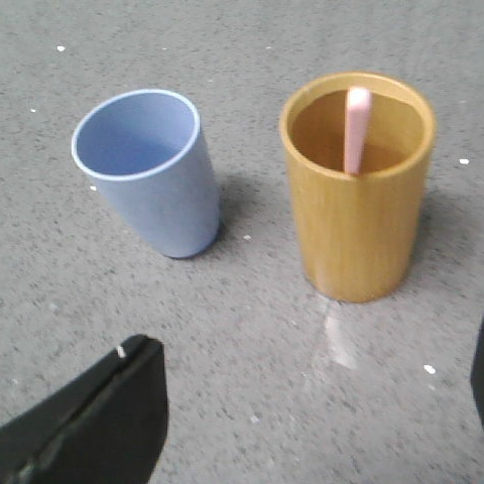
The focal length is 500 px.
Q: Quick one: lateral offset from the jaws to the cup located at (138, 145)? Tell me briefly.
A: My estimate is 12.3cm to the left.
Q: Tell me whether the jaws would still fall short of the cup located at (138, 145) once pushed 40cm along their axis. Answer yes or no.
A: No.
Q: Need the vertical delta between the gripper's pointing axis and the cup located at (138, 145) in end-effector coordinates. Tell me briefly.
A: Roughly 0.4cm up.
